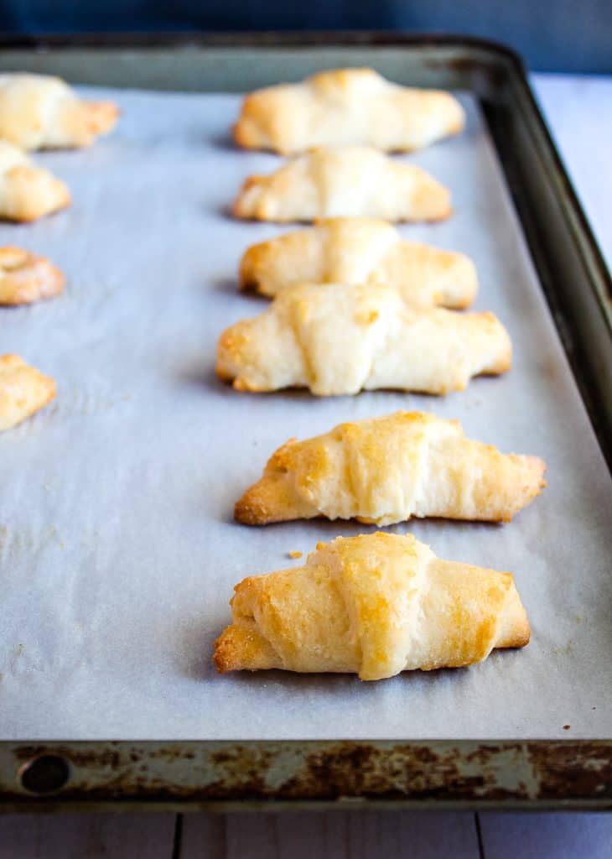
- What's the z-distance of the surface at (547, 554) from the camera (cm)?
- About 60.2 cm.
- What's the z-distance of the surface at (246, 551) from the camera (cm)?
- About 60.4 cm.
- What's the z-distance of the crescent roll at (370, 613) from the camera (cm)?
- About 53.5 cm.
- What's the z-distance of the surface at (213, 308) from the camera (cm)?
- About 74.0 cm.
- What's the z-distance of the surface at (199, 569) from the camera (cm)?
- About 59.6 cm.
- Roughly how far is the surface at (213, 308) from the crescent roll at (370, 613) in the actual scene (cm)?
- About 24.7 cm.
